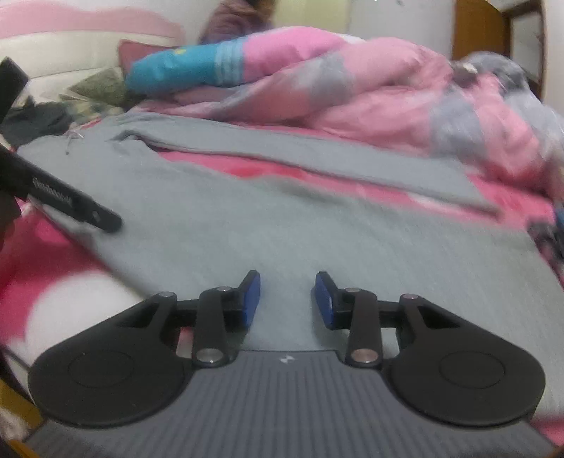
camera to point column 167, row 245 distance pls
(in meters)
Answer: 0.179 m.
what is distance between point column 380, row 25 and point column 418, row 12
(in meters)
Answer: 0.459 m.
0.3 m — is point column 440, row 296 closer than that to the camera?
Answer: Yes.
Check: point column 420, row 308 nearer than 0.1 m to camera?
Answer: Yes.
How far from the camera would you say point column 207, row 260 is? (in meters)
Answer: 0.168 m.
I want the one farther from the camera, point column 380, row 25 or point column 284, row 225.
Answer: Point column 380, row 25.
